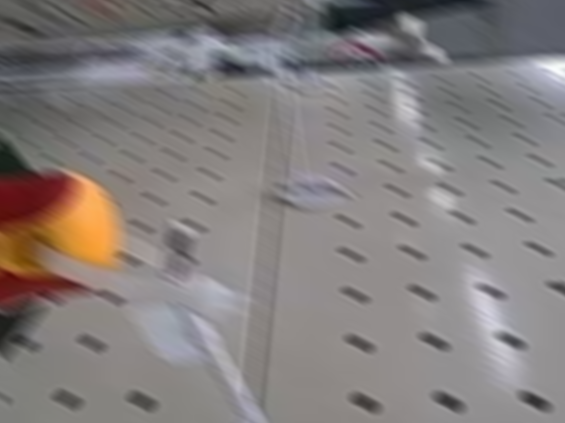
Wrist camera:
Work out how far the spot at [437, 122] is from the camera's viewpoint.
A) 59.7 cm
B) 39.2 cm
B) 39.2 cm
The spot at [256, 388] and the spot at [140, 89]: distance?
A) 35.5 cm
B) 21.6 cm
A) 35.5 cm
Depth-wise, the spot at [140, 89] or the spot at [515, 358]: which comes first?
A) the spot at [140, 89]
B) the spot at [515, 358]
B) the spot at [515, 358]
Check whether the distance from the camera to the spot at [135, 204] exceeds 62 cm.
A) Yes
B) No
B) No
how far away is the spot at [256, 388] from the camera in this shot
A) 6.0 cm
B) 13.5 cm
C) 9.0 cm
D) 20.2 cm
D) 20.2 cm
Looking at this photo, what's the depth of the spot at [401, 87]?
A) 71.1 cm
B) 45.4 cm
B) 45.4 cm
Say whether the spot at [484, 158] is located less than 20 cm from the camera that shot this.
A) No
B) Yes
A) No
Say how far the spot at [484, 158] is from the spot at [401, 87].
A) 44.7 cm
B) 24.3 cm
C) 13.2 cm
C) 13.2 cm
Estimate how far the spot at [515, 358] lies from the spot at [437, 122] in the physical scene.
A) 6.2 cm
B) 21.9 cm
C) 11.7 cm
B) 21.9 cm
